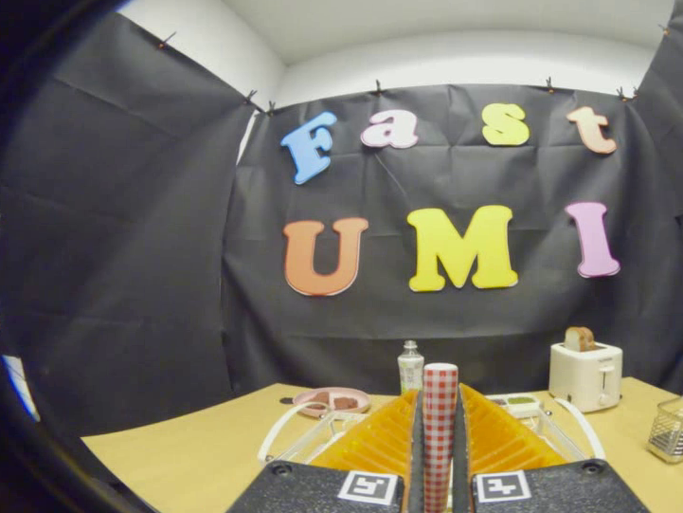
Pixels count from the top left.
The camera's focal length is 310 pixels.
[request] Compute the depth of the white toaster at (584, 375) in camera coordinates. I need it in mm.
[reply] 449 millimeters, roughly.
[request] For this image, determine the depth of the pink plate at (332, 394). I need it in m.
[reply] I'd estimate 0.781 meters.
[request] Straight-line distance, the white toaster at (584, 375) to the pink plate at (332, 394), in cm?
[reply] They're about 65.5 centimeters apart.
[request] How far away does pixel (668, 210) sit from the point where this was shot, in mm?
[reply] I'd estimate 623 millimeters.
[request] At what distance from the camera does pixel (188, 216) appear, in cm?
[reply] I'd say 104.0 centimeters.
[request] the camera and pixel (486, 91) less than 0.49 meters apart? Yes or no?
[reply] no
